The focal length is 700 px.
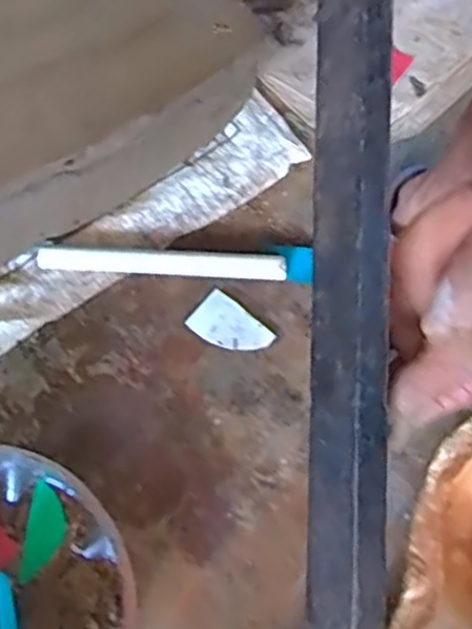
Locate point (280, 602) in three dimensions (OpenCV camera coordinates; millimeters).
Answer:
(36, 248, 673)

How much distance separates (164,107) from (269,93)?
0.853 ft

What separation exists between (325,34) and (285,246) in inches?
17.86

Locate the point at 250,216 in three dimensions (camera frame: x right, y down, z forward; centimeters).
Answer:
(1.7, -11.3, 79.9)

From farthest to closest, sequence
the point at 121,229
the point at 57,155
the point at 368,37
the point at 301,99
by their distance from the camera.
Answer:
1. the point at 301,99
2. the point at 121,229
3. the point at 57,155
4. the point at 368,37

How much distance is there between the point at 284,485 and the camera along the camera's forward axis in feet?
2.311

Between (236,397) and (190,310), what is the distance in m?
0.102

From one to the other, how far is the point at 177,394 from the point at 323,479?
392 millimetres

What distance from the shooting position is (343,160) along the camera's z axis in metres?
0.330

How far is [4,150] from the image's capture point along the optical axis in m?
0.585

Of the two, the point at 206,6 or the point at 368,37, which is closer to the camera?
the point at 368,37

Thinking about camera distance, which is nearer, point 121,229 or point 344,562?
point 344,562

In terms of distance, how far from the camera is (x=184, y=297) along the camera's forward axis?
76.0cm

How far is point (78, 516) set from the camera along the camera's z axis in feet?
2.110

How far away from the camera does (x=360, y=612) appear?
0.344m

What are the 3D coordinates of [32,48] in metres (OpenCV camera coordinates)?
(-0.195, -0.253, 0.626)

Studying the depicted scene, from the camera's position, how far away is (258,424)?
72.3 centimetres

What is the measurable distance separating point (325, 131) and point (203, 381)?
0.437 meters

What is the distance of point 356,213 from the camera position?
1.076 ft

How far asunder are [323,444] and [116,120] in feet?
1.264

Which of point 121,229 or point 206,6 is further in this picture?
point 121,229

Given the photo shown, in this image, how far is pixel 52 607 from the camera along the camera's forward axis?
62.6 cm

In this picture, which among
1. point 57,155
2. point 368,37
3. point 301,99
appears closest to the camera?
point 368,37
